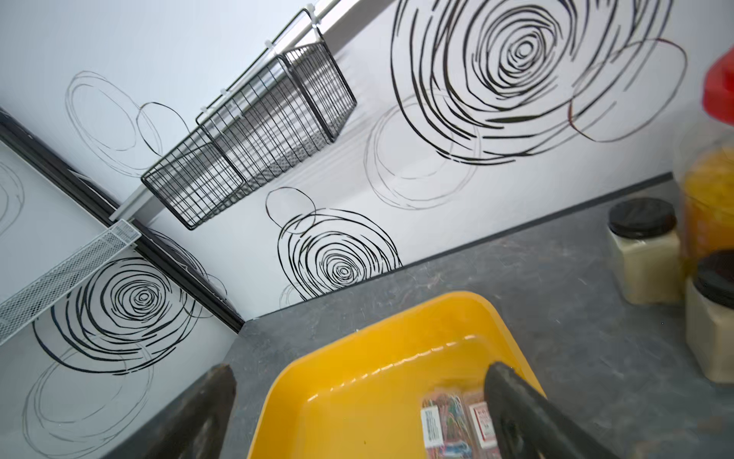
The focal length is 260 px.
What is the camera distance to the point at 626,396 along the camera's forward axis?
0.235 metres

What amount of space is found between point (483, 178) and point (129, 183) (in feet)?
2.585

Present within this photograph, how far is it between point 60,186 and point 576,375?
100.5 cm

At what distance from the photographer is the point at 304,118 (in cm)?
43.3

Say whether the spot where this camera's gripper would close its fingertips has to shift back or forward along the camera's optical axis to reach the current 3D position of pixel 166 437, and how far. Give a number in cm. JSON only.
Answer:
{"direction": "back", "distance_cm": 3.2}

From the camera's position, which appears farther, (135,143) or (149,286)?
(149,286)

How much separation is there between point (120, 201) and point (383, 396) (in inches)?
30.12

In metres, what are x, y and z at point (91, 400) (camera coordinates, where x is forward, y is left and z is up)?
(0.530, 0.555, -0.331)

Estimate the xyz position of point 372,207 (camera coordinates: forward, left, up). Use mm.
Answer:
(530, -27, 41)

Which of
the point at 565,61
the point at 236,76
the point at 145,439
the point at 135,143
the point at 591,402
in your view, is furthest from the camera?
the point at 135,143

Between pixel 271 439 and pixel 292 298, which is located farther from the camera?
pixel 292 298

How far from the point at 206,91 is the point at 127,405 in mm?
650

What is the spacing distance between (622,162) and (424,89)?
1.041ft

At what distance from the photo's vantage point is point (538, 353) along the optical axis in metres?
0.298

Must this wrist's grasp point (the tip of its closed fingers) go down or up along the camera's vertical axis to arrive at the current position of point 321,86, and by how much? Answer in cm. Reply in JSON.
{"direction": "up", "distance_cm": 25.0}

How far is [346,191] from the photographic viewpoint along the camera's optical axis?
0.524 meters

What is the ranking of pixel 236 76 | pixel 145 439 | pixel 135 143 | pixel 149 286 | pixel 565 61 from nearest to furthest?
pixel 145 439, pixel 565 61, pixel 236 76, pixel 135 143, pixel 149 286

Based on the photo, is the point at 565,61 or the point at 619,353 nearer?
the point at 619,353

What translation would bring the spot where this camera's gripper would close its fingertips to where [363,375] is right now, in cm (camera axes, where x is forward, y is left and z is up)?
(30.2, -0.6, -16.1)

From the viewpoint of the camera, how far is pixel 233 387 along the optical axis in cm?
9.8

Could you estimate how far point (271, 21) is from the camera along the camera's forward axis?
0.373m

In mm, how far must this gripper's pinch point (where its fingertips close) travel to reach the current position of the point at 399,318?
276

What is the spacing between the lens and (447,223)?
509mm

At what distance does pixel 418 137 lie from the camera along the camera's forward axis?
1.429 feet

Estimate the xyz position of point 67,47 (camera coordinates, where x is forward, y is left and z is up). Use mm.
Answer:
(458, 521, 302)

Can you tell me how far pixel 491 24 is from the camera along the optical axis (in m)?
0.338

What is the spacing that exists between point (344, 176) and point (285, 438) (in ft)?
1.343
